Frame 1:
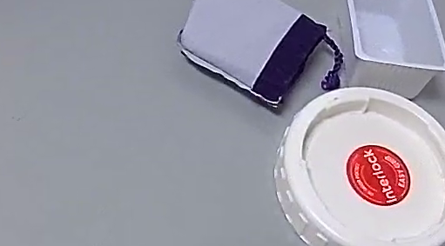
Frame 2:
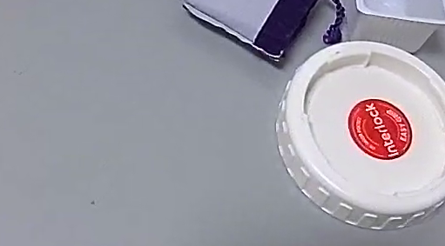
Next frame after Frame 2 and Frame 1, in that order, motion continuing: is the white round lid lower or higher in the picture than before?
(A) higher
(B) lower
(B)
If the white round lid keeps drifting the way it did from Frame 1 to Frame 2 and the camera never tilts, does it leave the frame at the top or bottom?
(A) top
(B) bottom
(A)
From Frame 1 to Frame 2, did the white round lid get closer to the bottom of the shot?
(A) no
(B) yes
(A)
